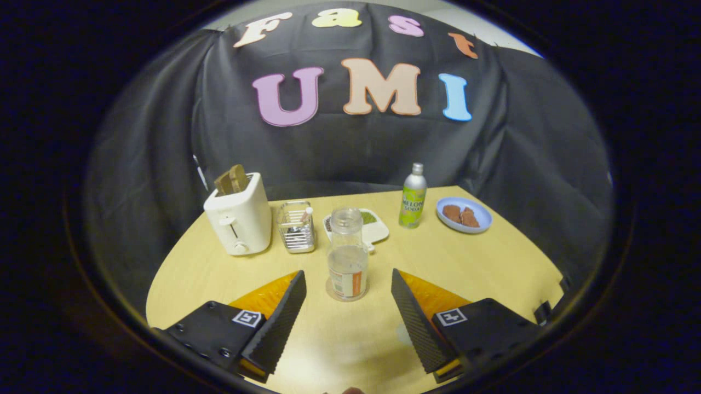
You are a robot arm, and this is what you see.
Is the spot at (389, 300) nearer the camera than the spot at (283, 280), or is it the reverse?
It looks like the spot at (283, 280) is nearer.
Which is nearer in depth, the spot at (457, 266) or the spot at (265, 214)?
That would be the spot at (457, 266).
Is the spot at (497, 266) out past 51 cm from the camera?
No
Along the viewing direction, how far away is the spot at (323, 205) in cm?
59.5 cm from the camera.
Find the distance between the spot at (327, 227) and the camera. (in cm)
Close to 45.1 cm.
